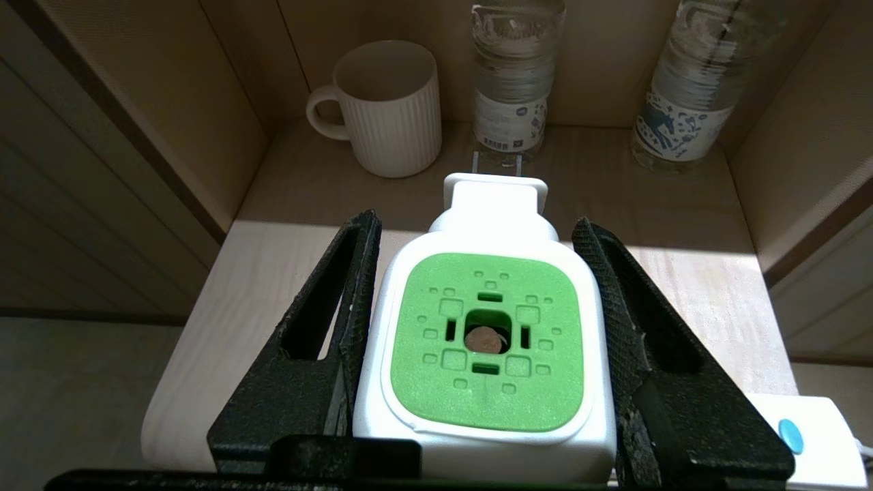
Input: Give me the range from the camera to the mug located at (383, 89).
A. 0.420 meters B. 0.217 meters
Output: A
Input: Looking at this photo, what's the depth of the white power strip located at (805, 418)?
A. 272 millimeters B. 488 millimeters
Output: A
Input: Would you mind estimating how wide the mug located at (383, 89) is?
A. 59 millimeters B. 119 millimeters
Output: B
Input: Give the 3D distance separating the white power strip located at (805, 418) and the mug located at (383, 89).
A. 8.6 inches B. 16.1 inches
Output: B
